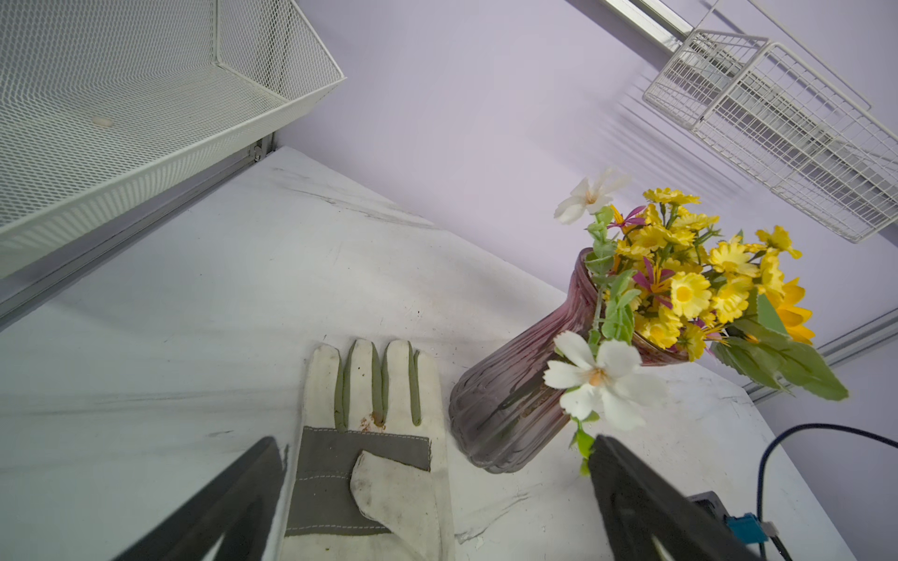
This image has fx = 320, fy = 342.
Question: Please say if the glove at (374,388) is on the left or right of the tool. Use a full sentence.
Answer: The glove at (374,388) lies to the gripper's left.

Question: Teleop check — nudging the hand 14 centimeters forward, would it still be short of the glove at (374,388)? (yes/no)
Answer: Yes.

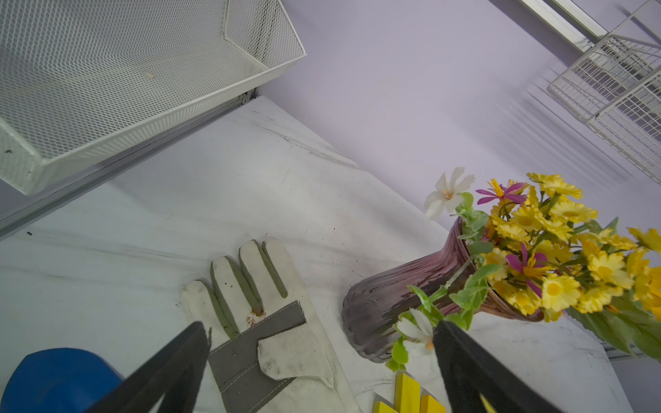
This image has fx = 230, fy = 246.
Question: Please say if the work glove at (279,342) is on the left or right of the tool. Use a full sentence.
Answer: The work glove at (279,342) lies to the gripper's left.

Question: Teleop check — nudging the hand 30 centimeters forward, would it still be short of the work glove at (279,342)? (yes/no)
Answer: No.

